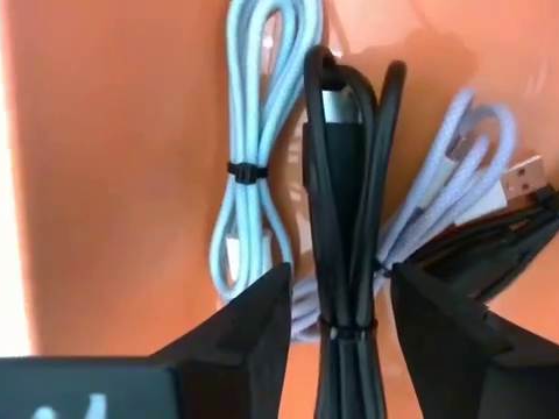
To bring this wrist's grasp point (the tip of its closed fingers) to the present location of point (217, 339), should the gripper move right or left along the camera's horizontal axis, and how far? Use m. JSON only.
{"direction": "left", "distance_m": 0.029}

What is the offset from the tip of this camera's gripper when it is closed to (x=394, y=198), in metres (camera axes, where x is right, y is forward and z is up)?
(0.019, 0.017, 0.023)

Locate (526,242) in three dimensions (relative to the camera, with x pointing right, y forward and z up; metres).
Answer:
(0.075, 0.109, -0.010)

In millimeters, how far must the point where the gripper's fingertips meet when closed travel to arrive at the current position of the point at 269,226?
32

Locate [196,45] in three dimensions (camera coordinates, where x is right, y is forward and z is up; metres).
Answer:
(-0.023, 0.109, 0.046)

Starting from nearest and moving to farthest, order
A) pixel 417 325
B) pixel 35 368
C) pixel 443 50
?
pixel 35 368 → pixel 417 325 → pixel 443 50

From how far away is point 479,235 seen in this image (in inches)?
4.48

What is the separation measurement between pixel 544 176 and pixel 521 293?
0.140ft

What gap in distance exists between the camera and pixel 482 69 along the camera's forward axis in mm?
111

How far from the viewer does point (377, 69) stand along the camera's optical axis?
11.4 centimetres

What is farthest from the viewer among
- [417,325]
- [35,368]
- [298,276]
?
[298,276]

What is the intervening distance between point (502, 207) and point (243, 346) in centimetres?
9.2

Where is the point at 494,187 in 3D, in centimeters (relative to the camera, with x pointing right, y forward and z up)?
(6.4, 10.8, 0.6)

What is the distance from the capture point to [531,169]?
0.363 feet

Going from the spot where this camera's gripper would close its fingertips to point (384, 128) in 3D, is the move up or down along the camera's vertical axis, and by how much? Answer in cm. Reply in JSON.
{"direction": "up", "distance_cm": 4.0}

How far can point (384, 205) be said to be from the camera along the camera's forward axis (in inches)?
4.95

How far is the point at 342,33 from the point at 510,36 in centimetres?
5.0

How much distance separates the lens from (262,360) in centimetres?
6.6

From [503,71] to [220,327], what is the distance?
109 millimetres

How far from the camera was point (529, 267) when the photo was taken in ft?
0.40

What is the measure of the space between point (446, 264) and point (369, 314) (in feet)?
0.11

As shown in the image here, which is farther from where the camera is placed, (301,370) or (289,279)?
(301,370)

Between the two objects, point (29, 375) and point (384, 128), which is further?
point (384, 128)

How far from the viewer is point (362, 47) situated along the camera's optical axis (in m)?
0.11

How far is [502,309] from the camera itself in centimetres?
12.8

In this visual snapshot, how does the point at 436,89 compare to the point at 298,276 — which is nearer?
the point at 436,89

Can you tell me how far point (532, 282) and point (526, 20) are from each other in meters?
0.09
